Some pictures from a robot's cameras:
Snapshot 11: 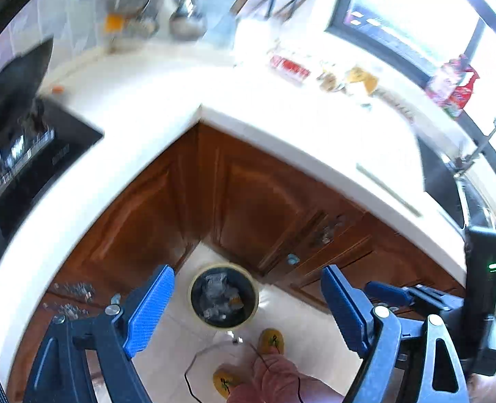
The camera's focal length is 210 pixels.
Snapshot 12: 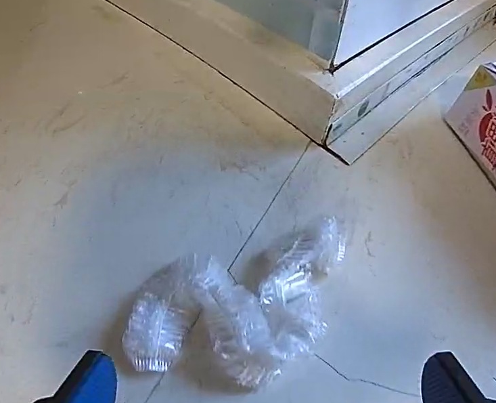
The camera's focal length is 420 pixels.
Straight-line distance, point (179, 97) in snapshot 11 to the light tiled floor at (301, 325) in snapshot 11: 0.994m.
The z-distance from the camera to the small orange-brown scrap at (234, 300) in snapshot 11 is 0.833m.
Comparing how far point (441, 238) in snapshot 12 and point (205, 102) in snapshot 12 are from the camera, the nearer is point (441, 238) in snapshot 12.
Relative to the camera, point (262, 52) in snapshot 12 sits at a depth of 0.219m.
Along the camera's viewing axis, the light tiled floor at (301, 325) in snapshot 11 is 0.842m out.
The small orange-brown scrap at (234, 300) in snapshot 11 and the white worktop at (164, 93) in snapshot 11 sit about 0.806m from each other.
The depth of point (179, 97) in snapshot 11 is 0.338m.
